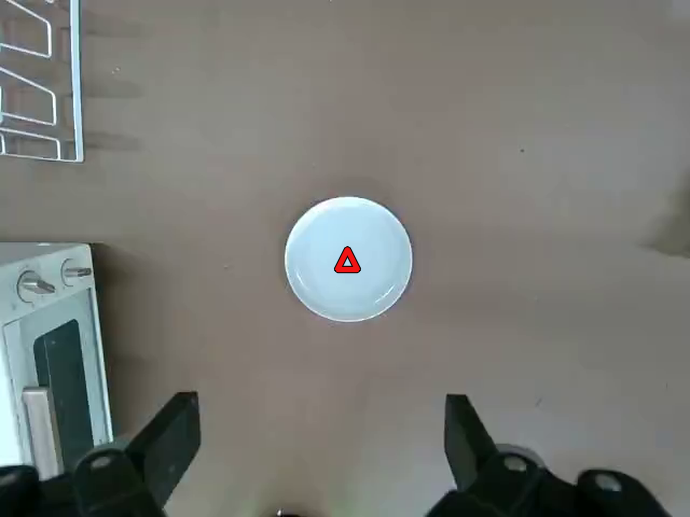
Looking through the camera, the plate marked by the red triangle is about 0.620 metres away.
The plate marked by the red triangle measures 0.188 metres across.
